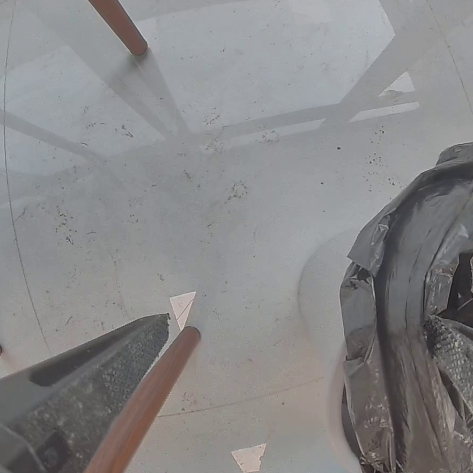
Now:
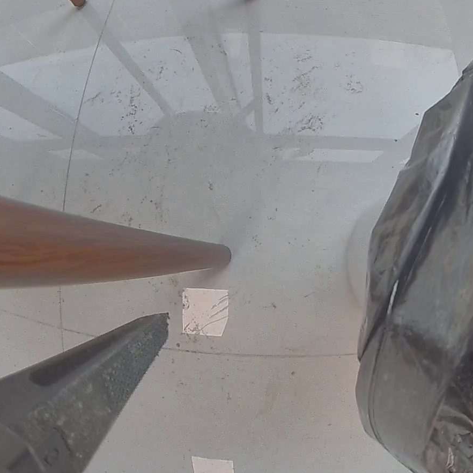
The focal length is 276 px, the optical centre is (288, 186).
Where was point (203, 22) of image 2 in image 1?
[99, 100]
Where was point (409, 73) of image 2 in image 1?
[323, 103]
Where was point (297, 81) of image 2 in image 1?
[211, 146]
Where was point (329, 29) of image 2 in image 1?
[230, 75]
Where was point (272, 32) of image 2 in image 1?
[172, 96]
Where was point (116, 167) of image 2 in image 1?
[70, 273]
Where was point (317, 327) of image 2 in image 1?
[289, 358]
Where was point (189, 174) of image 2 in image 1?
[137, 264]
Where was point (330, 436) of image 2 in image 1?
[327, 431]
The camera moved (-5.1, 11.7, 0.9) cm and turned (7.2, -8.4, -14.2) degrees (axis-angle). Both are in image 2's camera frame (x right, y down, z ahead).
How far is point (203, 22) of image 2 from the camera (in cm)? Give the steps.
Same point in image 1: (99, 100)
Lens distortion: too large to triangulate
Depth by eye: about 36.7 cm
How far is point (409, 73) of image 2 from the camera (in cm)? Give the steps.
Same point in image 1: (323, 103)
Lens distortion: too large to triangulate
Depth by eye: about 36.4 cm
